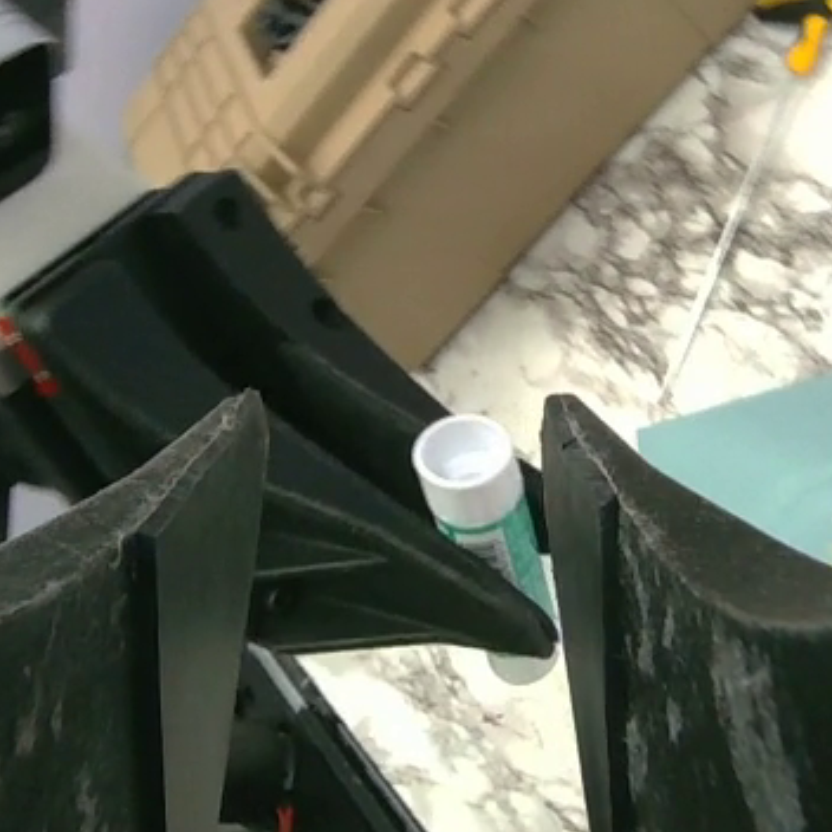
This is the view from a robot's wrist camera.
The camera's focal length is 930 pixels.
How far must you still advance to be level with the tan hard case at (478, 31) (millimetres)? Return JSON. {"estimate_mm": 334}
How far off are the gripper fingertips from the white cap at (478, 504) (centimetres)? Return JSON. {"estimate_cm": 4.0}
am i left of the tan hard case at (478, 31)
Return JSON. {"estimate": true}
